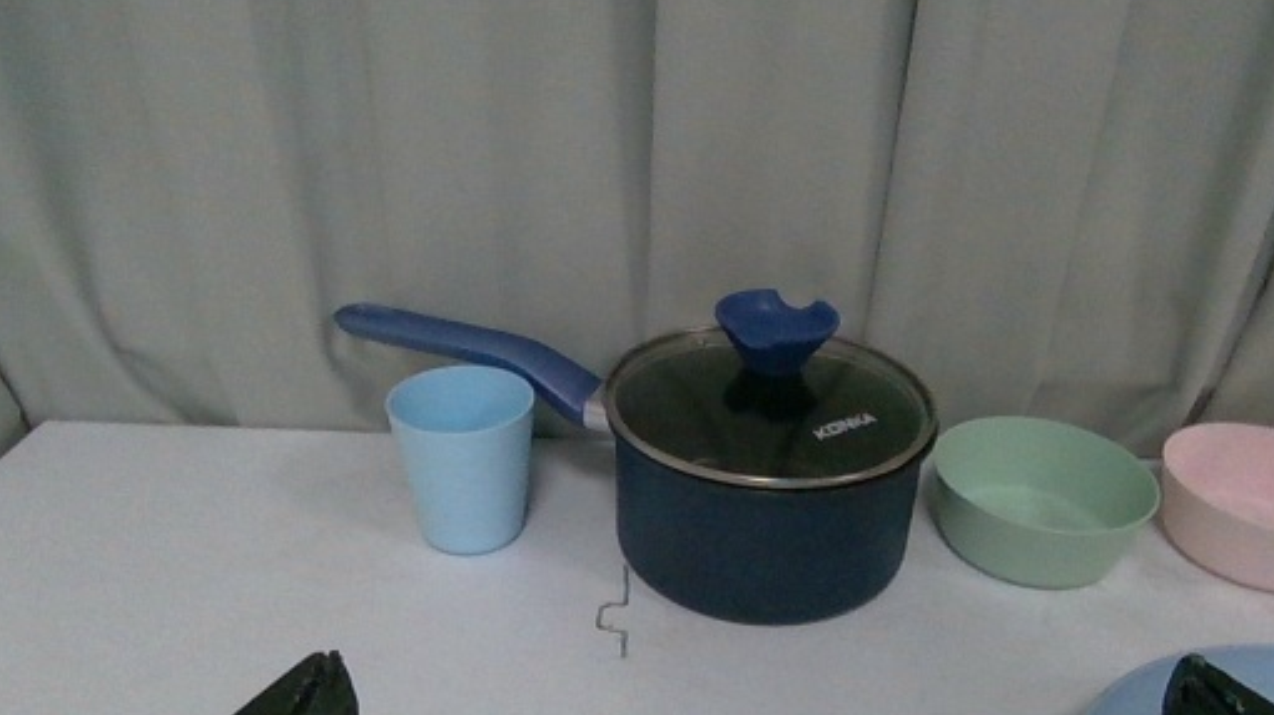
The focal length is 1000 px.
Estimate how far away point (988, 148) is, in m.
0.512
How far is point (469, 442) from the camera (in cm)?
49.5
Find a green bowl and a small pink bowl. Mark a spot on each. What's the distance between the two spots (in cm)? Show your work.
Green bowl: pixel (1038, 501), depth: about 59.2 cm
Small pink bowl: pixel (1260, 487), depth: about 59.6 cm
Difference in the image plane: about 13.7 cm
Depth difference = 59.6 - 59.2 = 0.4 cm
Straight-line distance = sqrt(difference in the image plane^2 + depth difference^2) = sqrt(13.7^2 + 0.4^2) = 13.7 cm
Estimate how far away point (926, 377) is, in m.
0.598
